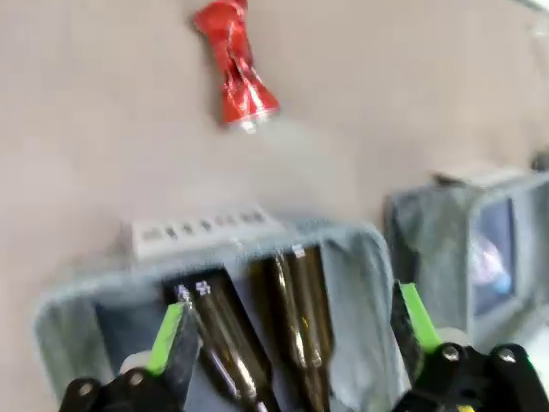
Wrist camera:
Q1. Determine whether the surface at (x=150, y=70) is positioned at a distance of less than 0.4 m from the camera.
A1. Yes

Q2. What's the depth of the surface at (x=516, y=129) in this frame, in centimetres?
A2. Around 51.8 cm.

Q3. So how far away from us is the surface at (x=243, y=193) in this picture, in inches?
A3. Depth: 13.1 in.

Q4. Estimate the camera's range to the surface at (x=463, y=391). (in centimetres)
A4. 8.4 cm.

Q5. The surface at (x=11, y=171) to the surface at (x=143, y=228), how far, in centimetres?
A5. It's about 13.2 cm.

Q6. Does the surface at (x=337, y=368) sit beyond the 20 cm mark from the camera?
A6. Yes

